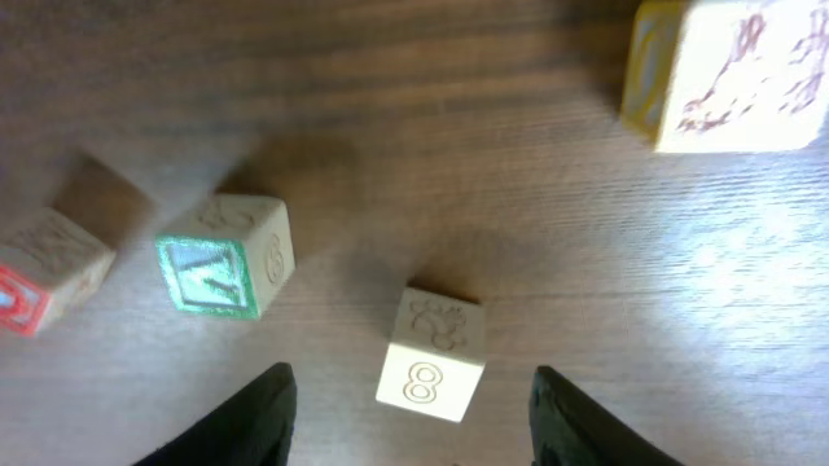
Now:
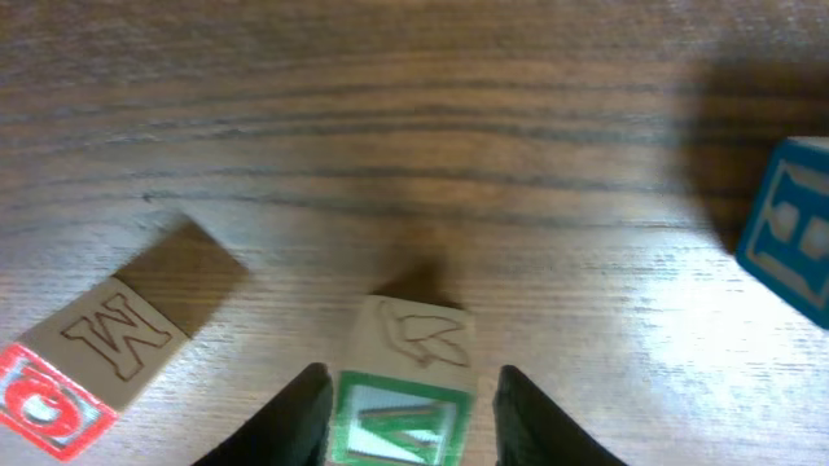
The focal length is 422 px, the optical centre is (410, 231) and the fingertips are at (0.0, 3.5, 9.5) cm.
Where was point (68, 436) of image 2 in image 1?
[21, 316]
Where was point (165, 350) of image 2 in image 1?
[90, 256]
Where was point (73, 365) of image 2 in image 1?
[13, 264]
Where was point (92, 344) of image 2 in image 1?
[28, 251]
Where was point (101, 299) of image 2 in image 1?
[35, 221]
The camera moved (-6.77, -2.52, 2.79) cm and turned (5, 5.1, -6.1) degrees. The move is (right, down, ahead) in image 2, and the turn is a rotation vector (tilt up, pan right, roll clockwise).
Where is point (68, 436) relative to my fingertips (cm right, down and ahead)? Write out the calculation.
Same point in image 1: (21, 316)
Lens distortion: small
Without the rotation = (21, 316) rotated by (-5, -5.1, 6.1) degrees = (-73, 316)
Disparity in x = -73 - 68 = -141 px
Pixels from centre = -73 - 410 = -483 px
Depth = (focal length · move right - pixels from centre · move ahead) / disparity = (422 · (-6.77) - (-483) · 2.79) / (-141) = (-2856.94 - (-1347.57)) / (-141) = -1509.37 / (-141) = 10.7 cm
Right of the camera ≈ -8.8 cm
Down from the camera ≈ 5.3 cm
Offset = (right, down, depth) - fingertips = (-8.8, 5.3, 10.7) - (0.0, 3.5, 9.5) = (-8.8, 1.8, 1.2) cm
Between the fingers? no
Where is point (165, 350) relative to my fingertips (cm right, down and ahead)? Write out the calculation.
Same point in image 1: (90, 256)
Lens distortion: small
Without the rotation = (90, 256) rotated by (-5, -5.1, 6.1) degrees = (21, 257)
Disparity in x = 21 - 165 = -144 px
Pixels from centre = 21 - 410 = -389 px
Depth = (focal length · move right - pixels from centre · move ahead) / disparity = (422 · (-6.77) - (-389) · 2.79) / (-144) = (-2856.94 - (-1085.31)) / (-144) = -1771.63 / (-144) = 12.3 cm
Right of the camera = (x - centre x) · depth / focal length = (165 - 410) · 12.3 / 422 = -7.1 cm
Down from the camera = (y - centre y) · depth / focal length = (350 - 231) · 12.3 / 422 = 3.5 cm
Offset = (right, down, depth) - fingertips = (-7.1, 3.5, 12.3) - (0.0, 3.5, 9.5) = (-7.1, 0.0, 2.8) cm
Between the fingers? no
